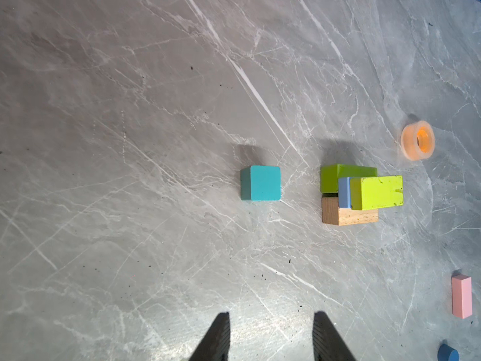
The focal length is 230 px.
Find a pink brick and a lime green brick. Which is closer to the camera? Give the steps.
Pink brick: at (462, 282), depth ≈ 36.7 cm
Lime green brick: at (377, 193), depth ≈ 22.4 cm
Depths: 22.4 < 36.7
Closer to the camera: lime green brick
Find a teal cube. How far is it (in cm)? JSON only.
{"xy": [258, 177], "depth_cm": 20.3}
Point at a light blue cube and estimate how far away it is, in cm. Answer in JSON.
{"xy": [343, 182], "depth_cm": 23.3}
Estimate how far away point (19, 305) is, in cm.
15.8
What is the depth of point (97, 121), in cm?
17.9
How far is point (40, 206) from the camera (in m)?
0.16
